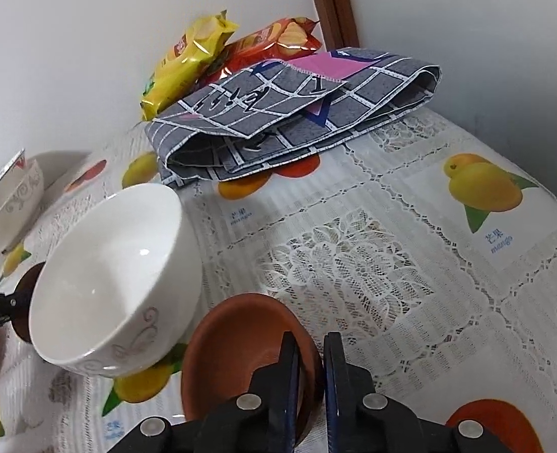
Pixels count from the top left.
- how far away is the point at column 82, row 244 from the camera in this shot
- 0.189 m
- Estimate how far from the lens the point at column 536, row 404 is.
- 0.081 m
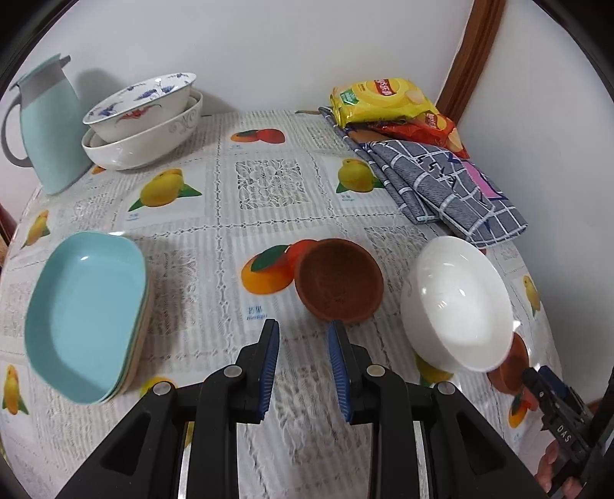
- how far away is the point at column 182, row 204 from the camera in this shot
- 0.226 m
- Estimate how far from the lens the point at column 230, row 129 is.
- 0.327 m
